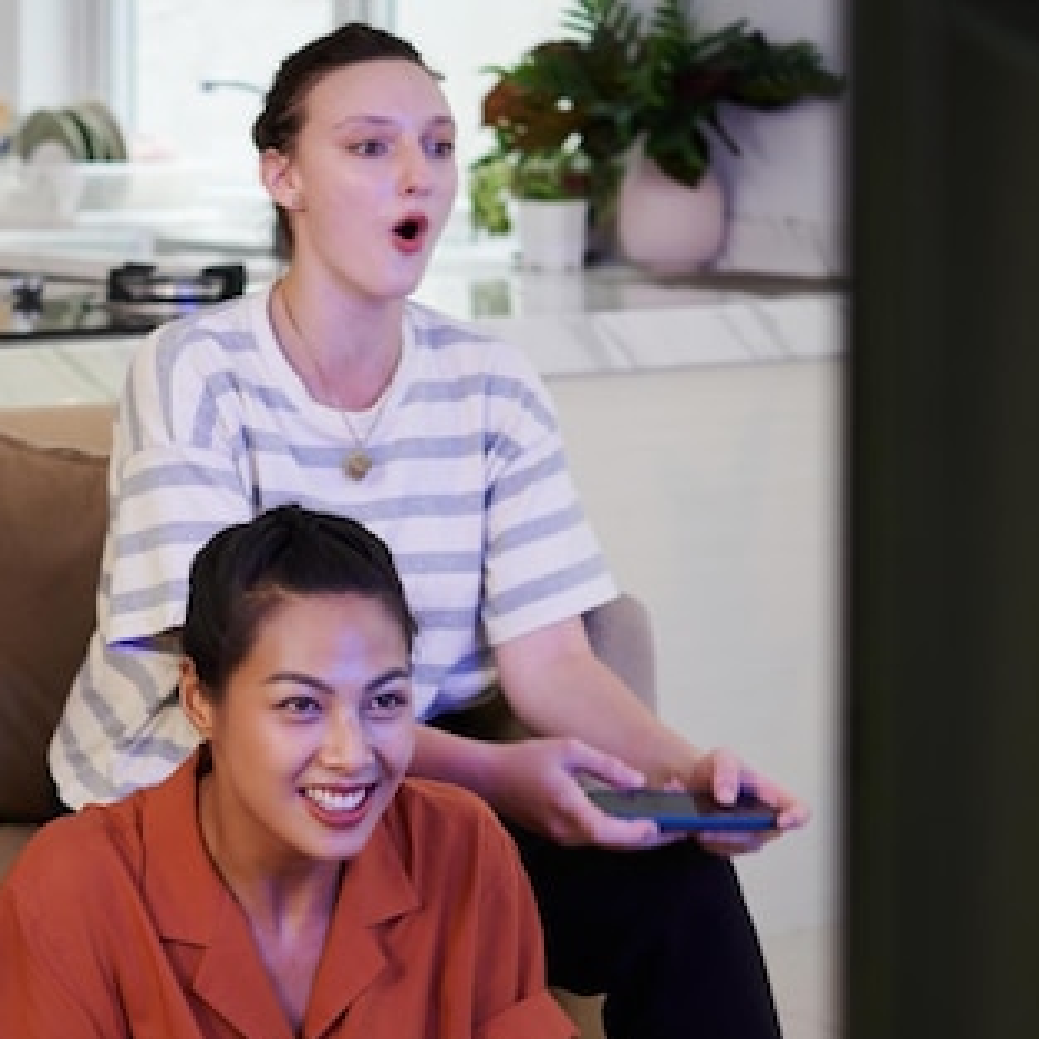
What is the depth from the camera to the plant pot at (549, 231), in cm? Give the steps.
Edges: (513, 235), (588, 235)
Actual size parallel to the image plane ≈ 11.2 cm
Size in pixels = 588 - 513 = 75 px
Focal length ≈ 2930 px
Distance = focal length · actual size / size in pixels = 2930 · 11.2 / 75 = 437.5 cm
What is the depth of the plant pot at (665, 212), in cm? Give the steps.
Edges: (643, 151), (644, 271)
Actual size parallel to the image plane ≈ 17.9 cm
Size in pixels = √((644 - 643)² + (271 - 151)²) = 120 px
Distance = focal length · actual size / size in pixels = 2930 · 17.9 / 120 = 437.1 cm
